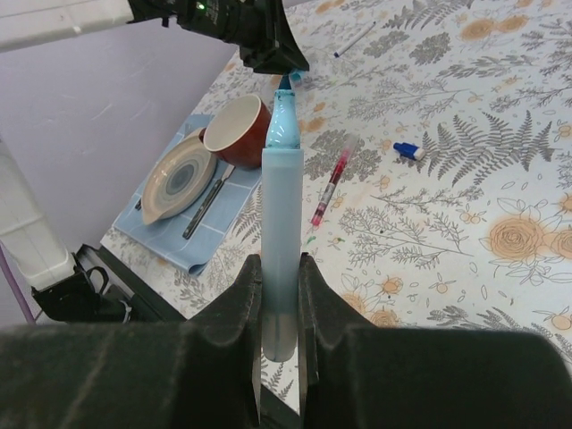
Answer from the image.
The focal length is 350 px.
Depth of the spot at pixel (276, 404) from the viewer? Approximately 0.356 m.
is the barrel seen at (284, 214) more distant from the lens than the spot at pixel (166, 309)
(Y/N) N.
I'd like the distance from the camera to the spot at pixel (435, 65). Approximately 0.473 m.
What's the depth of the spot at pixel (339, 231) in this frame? Approximately 0.420 m.
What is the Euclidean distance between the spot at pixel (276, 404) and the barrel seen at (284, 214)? Approximately 0.304 m.
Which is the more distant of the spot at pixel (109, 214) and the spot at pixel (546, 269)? The spot at pixel (109, 214).
